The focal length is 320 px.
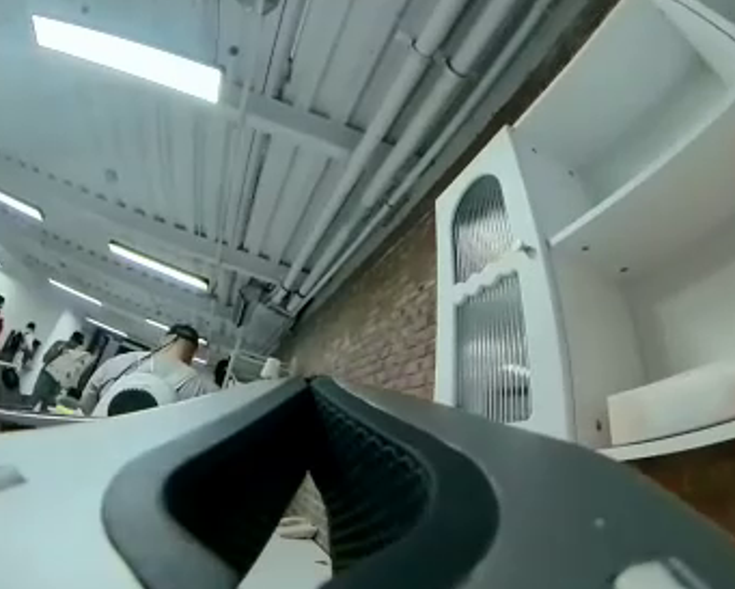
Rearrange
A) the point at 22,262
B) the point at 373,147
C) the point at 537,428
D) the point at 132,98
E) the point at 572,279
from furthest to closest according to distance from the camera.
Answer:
the point at 22,262 → the point at 132,98 → the point at 373,147 → the point at 572,279 → the point at 537,428

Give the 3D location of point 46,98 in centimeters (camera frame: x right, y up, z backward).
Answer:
(-259.1, 148.1, -155.1)

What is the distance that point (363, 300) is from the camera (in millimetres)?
2209

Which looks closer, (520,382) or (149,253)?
(520,382)

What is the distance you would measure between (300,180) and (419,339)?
1.52 meters

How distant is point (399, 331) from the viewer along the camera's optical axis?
63.26 inches

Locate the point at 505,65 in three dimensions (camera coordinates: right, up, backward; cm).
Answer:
(57.2, 85.1, -104.7)

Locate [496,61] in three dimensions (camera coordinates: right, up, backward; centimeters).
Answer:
(53.0, 85.3, -102.6)

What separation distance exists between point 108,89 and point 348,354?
251.3 cm

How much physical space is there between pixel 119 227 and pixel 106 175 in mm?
656

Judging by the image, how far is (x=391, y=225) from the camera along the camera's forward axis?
209.7 cm

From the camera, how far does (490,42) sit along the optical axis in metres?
0.95

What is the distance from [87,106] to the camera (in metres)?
1.67

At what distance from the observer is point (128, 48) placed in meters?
1.00

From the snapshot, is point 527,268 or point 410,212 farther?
point 410,212

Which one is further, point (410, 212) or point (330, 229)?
point (330, 229)

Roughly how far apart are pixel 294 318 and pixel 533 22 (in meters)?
3.70

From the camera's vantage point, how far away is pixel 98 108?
1.69m

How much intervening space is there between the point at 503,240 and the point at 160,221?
350.1 centimetres

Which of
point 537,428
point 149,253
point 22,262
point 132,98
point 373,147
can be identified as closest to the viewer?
point 537,428

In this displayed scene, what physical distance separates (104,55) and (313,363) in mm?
2676

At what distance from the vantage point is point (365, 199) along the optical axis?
180.6 cm

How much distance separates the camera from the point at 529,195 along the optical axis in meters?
0.57
